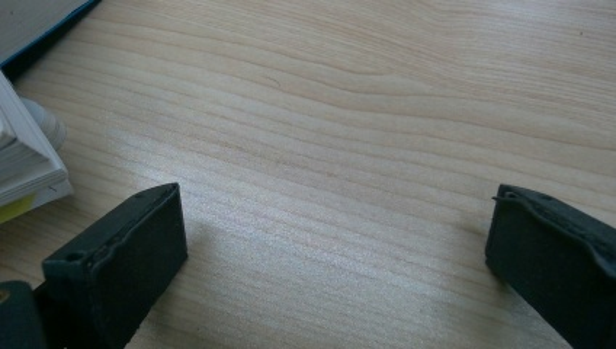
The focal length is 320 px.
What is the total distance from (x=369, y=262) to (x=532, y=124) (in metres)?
0.082

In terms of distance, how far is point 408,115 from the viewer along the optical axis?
0.119 m

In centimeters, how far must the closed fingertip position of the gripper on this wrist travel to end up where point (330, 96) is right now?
3.8

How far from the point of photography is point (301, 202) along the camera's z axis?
0.104 meters

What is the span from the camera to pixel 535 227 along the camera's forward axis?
6.7 centimetres

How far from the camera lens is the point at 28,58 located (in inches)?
5.23

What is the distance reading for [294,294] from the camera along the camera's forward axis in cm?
9.2

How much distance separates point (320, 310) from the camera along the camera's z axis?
0.090m

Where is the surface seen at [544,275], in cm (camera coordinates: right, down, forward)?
(5.0, 2.1, 6.6)

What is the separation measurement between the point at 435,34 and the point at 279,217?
0.347ft

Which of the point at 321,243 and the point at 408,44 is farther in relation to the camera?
the point at 408,44

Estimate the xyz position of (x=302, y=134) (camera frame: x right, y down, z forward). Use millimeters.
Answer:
(-2, -14, 115)

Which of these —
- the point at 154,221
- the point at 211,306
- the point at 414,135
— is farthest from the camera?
the point at 414,135

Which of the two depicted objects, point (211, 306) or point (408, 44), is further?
point (408, 44)

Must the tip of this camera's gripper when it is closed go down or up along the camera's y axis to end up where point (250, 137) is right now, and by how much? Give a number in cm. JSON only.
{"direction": "up", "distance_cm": 2.0}

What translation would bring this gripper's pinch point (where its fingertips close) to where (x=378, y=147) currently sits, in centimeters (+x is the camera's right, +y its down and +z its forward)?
(1.6, -1.6, 0.0)

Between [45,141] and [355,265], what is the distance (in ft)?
0.280

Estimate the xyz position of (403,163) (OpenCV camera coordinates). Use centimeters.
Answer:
(3.3, -0.4, 11.0)

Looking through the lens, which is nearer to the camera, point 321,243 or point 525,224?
point 525,224

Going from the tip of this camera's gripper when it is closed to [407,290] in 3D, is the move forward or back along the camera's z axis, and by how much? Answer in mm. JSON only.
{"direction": "back", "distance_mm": 21}

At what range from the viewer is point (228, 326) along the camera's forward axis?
8.8 cm

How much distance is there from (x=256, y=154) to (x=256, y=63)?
4.4 centimetres

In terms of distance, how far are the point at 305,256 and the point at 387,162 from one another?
43 mm

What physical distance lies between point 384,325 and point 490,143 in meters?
0.074

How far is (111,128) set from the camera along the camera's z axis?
0.384ft

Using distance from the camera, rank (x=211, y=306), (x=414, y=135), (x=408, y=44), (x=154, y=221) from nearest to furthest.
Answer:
(x=154, y=221)
(x=211, y=306)
(x=414, y=135)
(x=408, y=44)

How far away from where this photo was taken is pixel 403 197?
10.5 centimetres
